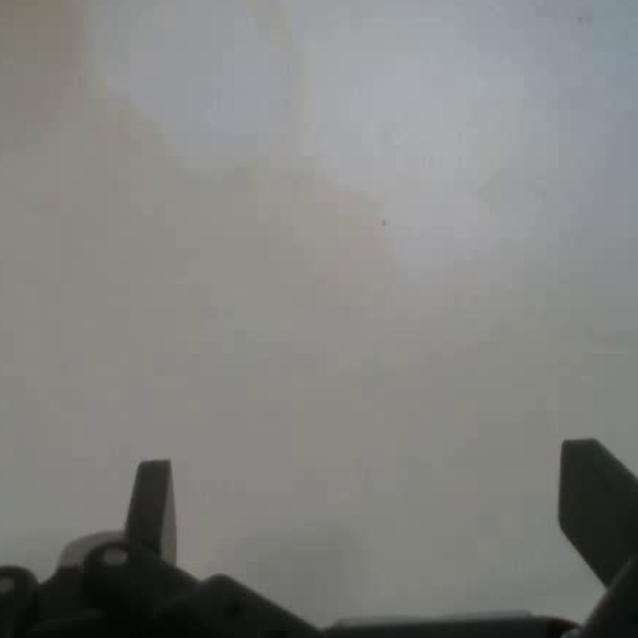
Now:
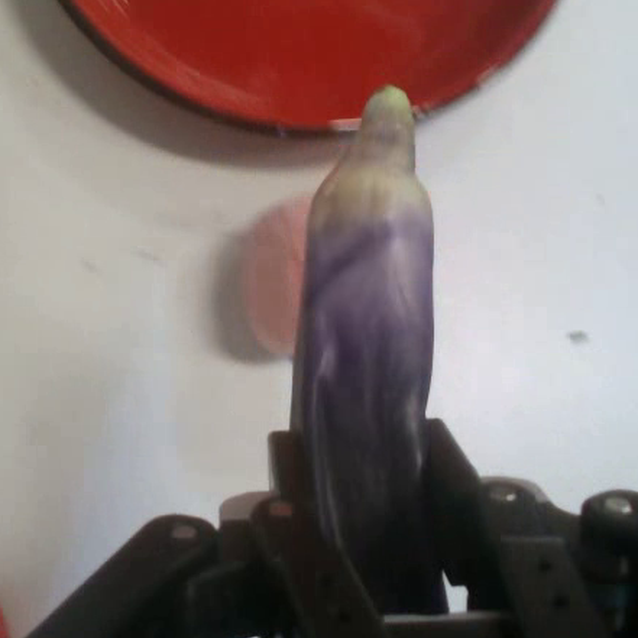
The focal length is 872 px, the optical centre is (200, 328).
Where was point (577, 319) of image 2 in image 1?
out of view
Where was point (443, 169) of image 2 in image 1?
out of view
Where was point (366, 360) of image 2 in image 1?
out of view
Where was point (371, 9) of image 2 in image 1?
out of view
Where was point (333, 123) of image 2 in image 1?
out of view
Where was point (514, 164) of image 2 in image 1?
out of view
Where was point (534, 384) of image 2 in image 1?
out of view
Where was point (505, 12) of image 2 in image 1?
out of view
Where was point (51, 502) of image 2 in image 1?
out of view
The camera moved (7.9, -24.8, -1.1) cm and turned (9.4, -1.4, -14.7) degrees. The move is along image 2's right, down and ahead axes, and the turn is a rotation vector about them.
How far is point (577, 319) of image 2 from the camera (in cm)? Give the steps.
Match in image 1: out of view, so can't triangulate
Depth by eye ≈ 38.9 cm
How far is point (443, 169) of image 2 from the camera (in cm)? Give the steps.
Match in image 1: out of view, so can't triangulate
Depth by eye ≈ 39.5 cm
